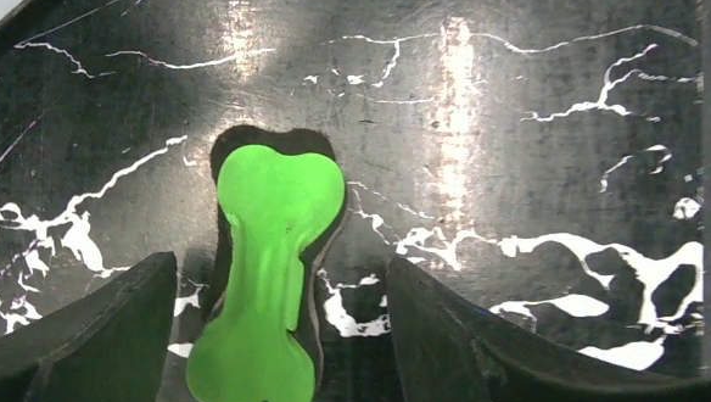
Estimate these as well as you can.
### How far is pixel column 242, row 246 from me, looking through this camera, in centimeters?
Roughly 14.2 cm.

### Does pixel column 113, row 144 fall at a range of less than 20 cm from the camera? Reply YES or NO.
YES.

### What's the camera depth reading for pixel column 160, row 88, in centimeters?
That's 16.2 cm.

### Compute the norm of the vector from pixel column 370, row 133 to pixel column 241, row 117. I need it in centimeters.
My estimate is 4.1 cm.

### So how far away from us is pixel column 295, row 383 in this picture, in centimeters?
About 14.0 cm.

